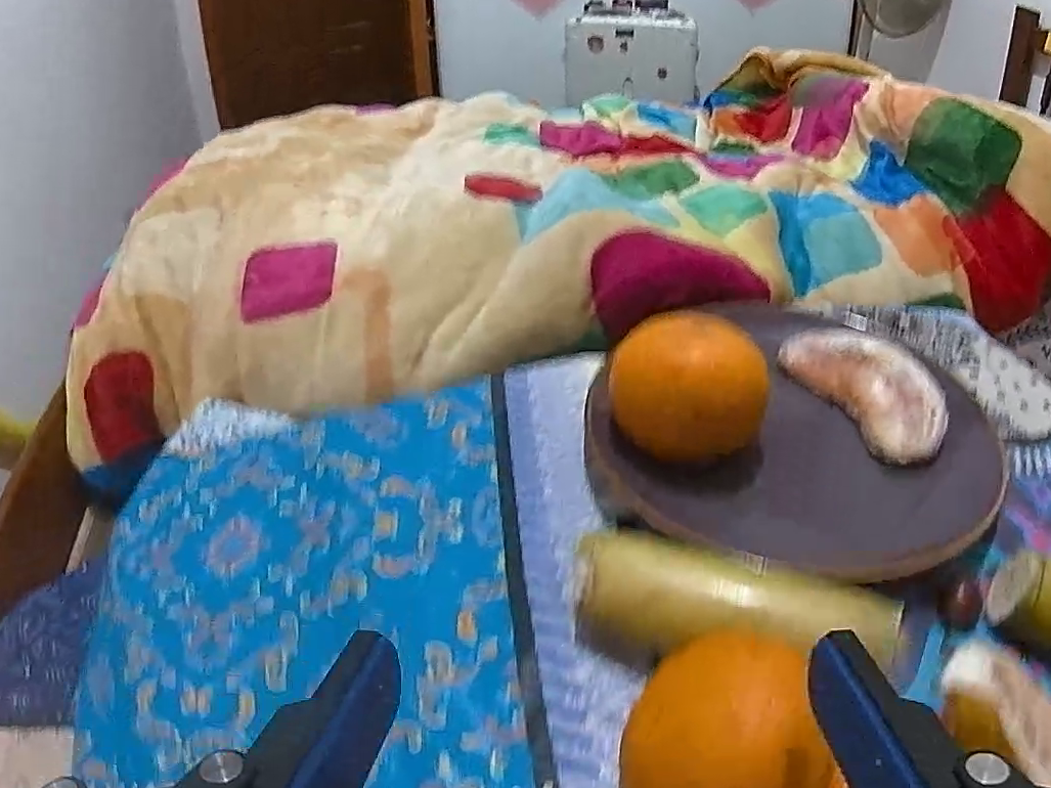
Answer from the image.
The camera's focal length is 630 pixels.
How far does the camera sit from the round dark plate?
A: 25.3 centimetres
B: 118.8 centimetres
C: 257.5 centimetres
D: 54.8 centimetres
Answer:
A
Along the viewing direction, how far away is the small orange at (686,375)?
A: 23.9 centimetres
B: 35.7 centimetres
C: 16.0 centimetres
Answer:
A
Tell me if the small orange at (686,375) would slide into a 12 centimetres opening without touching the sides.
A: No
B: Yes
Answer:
B
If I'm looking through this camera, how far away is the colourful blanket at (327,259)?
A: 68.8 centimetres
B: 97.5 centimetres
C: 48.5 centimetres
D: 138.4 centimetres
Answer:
C
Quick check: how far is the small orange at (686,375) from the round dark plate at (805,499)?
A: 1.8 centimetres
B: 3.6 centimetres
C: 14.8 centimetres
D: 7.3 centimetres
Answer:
D
